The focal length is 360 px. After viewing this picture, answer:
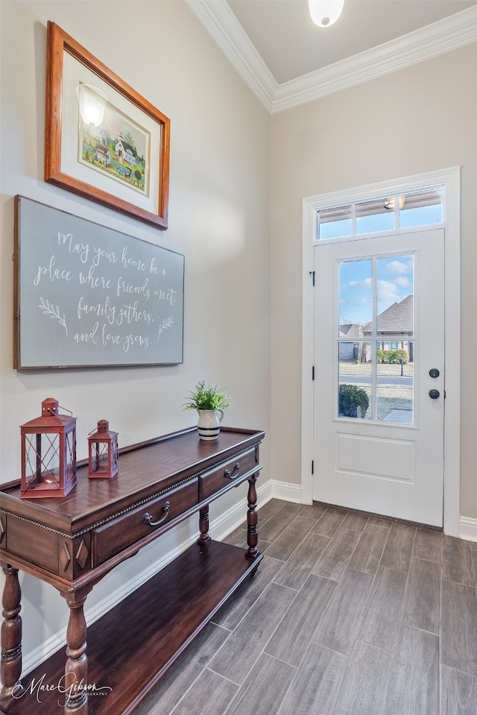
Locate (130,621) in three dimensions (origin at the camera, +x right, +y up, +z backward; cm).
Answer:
(-45, -110, -150)

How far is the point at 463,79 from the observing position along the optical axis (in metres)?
2.38

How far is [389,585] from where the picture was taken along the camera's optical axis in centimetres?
189

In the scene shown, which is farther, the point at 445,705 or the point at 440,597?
the point at 440,597

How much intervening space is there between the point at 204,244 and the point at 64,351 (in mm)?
1169

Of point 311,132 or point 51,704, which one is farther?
point 311,132

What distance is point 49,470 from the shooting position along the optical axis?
126 centimetres

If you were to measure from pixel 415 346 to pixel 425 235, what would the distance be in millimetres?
762

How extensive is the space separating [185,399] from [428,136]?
2.42 metres

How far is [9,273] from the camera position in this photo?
1216 millimetres

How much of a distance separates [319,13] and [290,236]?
1.60 metres

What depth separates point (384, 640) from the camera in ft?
5.01

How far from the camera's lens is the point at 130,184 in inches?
66.2

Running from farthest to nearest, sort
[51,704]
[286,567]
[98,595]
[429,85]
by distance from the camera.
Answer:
[429,85] → [286,567] → [98,595] → [51,704]

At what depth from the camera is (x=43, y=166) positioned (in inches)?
51.9

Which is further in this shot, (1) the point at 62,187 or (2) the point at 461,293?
(2) the point at 461,293

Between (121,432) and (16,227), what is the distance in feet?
3.01

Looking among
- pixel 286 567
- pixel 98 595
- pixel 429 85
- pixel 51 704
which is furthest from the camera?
pixel 429 85

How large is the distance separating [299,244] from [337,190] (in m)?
0.48

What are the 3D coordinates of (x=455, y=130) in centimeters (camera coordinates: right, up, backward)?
(144, 151, -240)

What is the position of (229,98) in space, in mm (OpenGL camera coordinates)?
(-59, 1783, -2492)

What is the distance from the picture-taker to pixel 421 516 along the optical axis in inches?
99.0

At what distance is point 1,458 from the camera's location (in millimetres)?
1206
